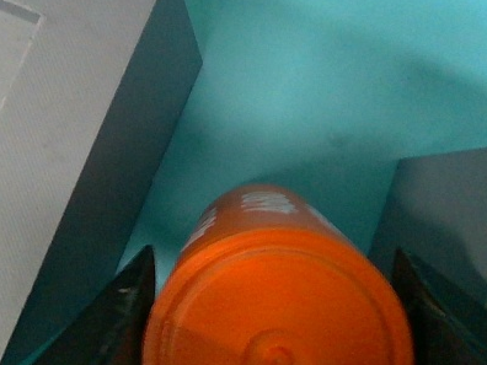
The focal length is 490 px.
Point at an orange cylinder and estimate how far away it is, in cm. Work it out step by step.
Location: (276, 333)
Edges: (151, 310), (403, 310)
Size in the image = 403 − 151 = 252 px
True size ≈ 4.1 cm
Distance = focal length × true size ÷ size in the image = 490 × 4.1 ÷ 252 = 8.0 cm
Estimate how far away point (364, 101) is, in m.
0.171
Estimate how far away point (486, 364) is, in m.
0.068
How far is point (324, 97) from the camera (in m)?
0.171
